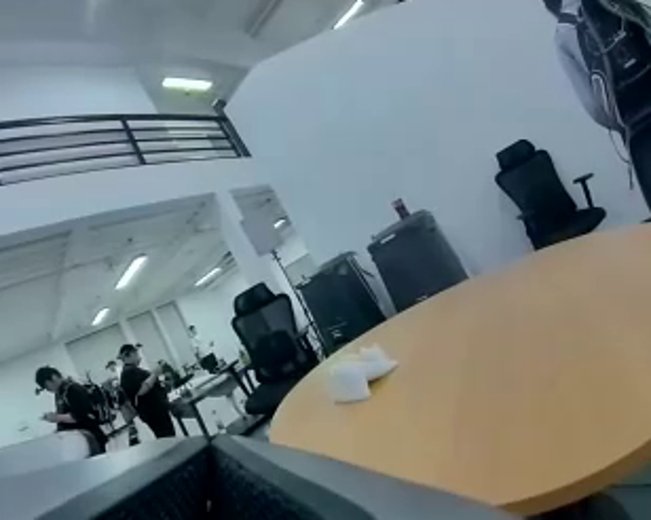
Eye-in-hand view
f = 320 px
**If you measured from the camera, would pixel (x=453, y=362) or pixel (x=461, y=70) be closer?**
Pixel (x=453, y=362)

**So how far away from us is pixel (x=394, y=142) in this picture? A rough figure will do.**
2.9 m

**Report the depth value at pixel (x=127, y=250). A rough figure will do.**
3.4 m

